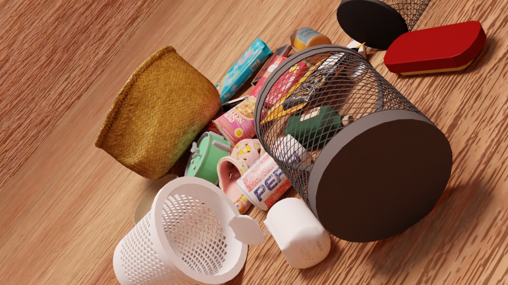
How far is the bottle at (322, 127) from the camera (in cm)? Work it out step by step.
Opposite edges: (284, 131), (353, 119)
Physical span: about 13.0 cm
Apparent span = sqrt((353 - 284)^2 + (131 - 119)^2) = 70 px
Focal length: about 480 px
Distance = focal length * physical span / apparent span = 480 * 13.0 / 70 = 89.1 cm
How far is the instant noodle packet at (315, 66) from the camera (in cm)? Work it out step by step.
Opposite edges: (260, 123), (364, 42)
Physical span: about 27.5 cm
Apparent span = sqrt((364 - 260)^2 + (123 - 42)^2) = 132 px
Distance = focal length * physical span / apparent span = 480 * 27.5 / 132 = 100.0 cm
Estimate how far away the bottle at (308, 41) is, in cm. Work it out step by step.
Opposite edges: (292, 47), (328, 38)
Physical span: about 9.1 cm
Apparent span = sqrt((328 - 292)^2 + (47 - 38)^2) = 37 px
Distance = focal length * physical span / apparent span = 480 * 9.1 / 37 = 118.1 cm
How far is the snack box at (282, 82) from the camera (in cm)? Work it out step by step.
Opposite edges: (304, 62), (267, 107)
Physical span: about 13.9 cm
Apparent span = sqrt((304 - 267)^2 + (107 - 62)^2) = 58 px
Distance = focal length * physical span / apparent span = 480 * 13.9 / 58 = 115.0 cm
